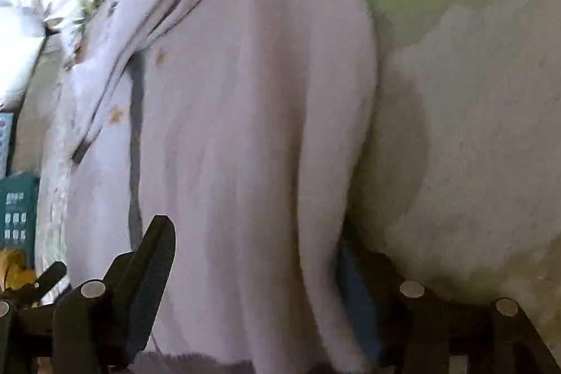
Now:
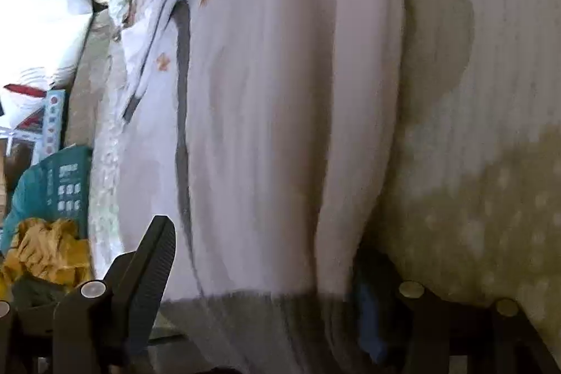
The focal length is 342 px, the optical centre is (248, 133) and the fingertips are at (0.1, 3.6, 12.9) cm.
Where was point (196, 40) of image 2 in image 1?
[150, 99]
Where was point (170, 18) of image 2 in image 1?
[124, 69]
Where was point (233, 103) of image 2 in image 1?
[190, 178]
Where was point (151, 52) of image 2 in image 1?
[104, 101]
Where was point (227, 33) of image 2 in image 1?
[183, 100]
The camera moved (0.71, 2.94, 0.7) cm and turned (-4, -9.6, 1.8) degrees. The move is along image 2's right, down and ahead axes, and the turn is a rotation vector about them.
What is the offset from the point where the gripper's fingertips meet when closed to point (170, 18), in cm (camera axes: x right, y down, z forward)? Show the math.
Match in image 1: (124, 69)
Lens distortion: too large to triangulate
Estimated depth ≈ 30.1 cm
Right of the camera ≈ -7.4 cm
Down from the camera ≈ -10.8 cm
Offset = (right, down, depth) - fingertips = (-7.4, -10.8, 30.1) - (0.1, 3.6, 12.9) = (-7.5, -14.4, 17.2) cm
Is that point where the fingertips would close? no
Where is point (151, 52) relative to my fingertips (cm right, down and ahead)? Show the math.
Match in image 1: (104, 101)
Lens distortion: small
With the camera's turn undone = (104, 101) rotated by (4, 9.6, -1.8) degrees = (165, 83)
Shift in y = 83 - 52 = 31 px
Pixels from centre = 83 - 133 = -50 px
Depth = (focal length × move down - pixels from centre × move ahead) / shift = (342 × 2.94 - (-50) × 0.7) / 31 = (1005.48 - (-35)) / 31 = 1040.48 / 31 = 33.6 cm
Right of the camera ≈ -10.0 cm
Down from the camera ≈ -8.4 cm
Offset = (right, down, depth) - fingertips = (-10.0, -8.4, 33.6) - (0.1, 3.6, 12.9) = (-10.1, -12.0, 20.7) cm
Is that point where the fingertips would close? no
